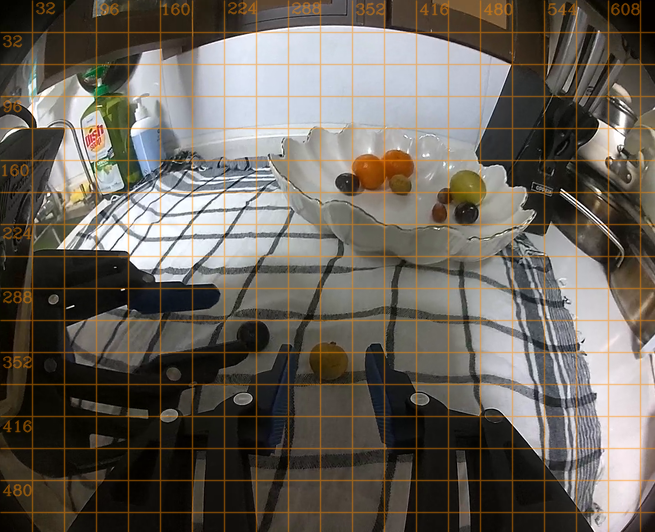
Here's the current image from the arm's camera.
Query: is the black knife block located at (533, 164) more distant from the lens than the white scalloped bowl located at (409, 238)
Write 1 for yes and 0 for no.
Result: 1
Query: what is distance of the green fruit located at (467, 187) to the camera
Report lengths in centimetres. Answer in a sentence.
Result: The distance between the lens and the green fruit located at (467, 187) is 25.6 cm.
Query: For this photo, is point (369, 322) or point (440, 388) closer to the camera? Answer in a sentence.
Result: Of point (369, 322) and point (440, 388), nearest the camera position is point (440, 388).
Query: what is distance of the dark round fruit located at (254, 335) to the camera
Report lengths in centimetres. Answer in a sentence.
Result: Measured from the camera, the dark round fruit located at (254, 335) is 15.6 cm away.
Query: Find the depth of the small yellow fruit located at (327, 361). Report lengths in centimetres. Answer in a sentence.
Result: The distance between the camera and the small yellow fruit located at (327, 361) comes out to 13.8 cm.
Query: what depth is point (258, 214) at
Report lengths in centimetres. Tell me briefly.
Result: The depth of point (258, 214) is 28.1 cm.
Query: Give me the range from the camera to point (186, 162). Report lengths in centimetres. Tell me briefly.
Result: In camera coordinates, point (186, 162) has a depth of 40.1 cm.
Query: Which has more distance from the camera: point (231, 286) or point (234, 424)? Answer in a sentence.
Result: Ranking point (234, 424) and point (231, 286) by depth, the farther comes out as point (231, 286).
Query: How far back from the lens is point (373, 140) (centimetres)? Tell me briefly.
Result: Looking through the camera, point (373, 140) is about 34.4 cm away.
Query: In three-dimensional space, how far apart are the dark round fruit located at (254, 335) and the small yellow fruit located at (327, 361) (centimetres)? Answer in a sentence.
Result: Taking depth into account, the dark round fruit located at (254, 335) and the small yellow fruit located at (327, 361) are 5.2 cm apart.
